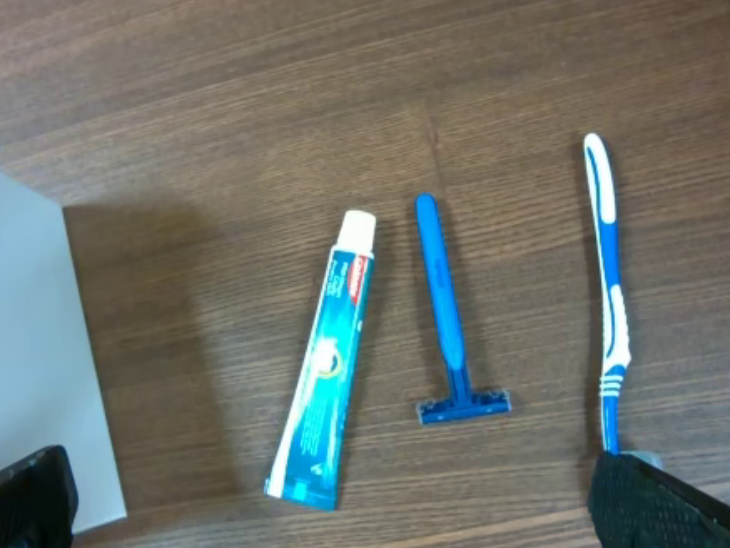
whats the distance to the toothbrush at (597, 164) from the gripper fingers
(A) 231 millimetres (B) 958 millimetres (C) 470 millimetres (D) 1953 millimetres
(A) 231 millimetres
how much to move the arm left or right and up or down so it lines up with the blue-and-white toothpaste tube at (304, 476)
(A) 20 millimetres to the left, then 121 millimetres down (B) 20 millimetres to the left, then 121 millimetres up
(A) 20 millimetres to the left, then 121 millimetres down
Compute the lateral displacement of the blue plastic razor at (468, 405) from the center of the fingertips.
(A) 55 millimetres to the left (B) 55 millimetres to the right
(B) 55 millimetres to the right
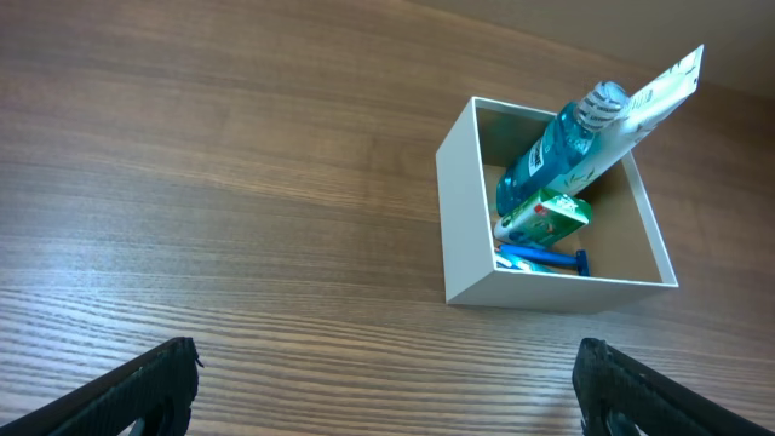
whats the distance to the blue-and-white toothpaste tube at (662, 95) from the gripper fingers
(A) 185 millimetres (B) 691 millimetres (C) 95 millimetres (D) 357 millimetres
(D) 357 millimetres
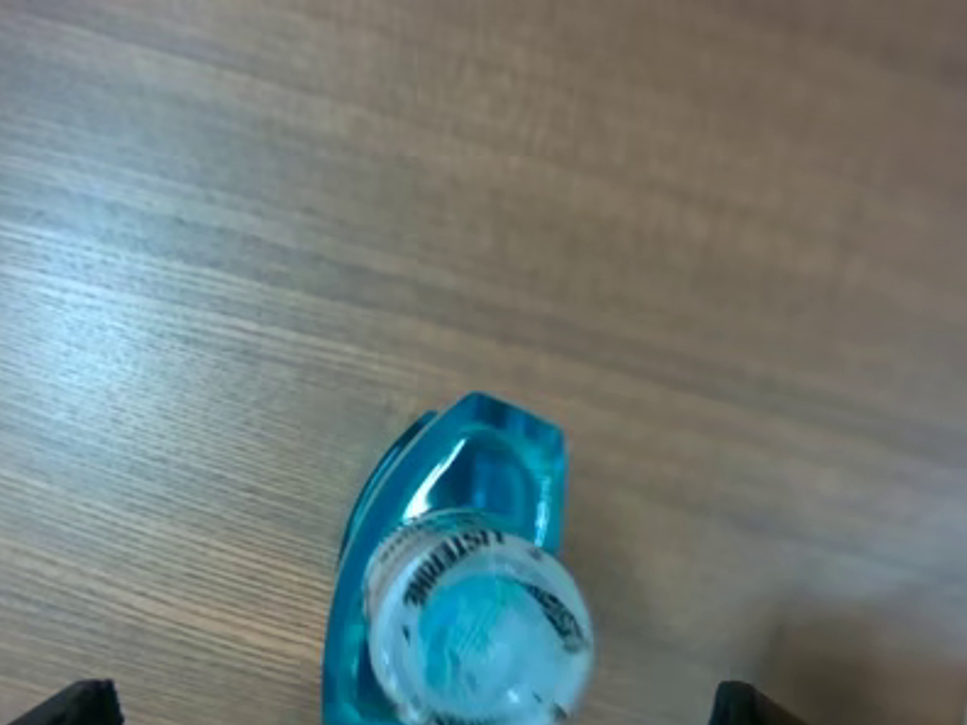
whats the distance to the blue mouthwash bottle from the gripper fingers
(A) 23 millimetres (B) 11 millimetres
(A) 23 millimetres
